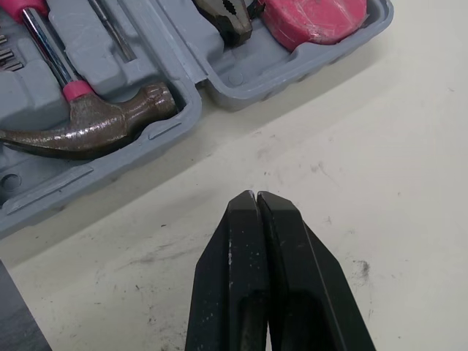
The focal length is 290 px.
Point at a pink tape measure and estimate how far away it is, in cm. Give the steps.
Position in the image: (296, 22)
Endpoints: (266, 25), (361, 25)
Span in the image = 361 - 266 = 95 px
Physical span ~ 5.2 cm
Depth = focal length * physical span / span in the image = 290 * 5.2 / 95 = 15.9 cm
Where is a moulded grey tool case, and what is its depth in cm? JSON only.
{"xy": [180, 51], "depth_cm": 13.8}
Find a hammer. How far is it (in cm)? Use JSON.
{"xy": [101, 127], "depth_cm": 12.6}
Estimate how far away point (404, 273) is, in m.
0.14
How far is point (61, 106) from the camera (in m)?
0.13
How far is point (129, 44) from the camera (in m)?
0.14
